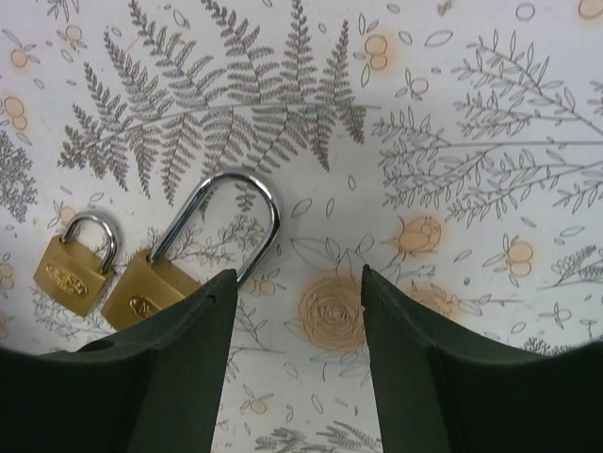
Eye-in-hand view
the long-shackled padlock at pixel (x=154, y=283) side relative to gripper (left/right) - left
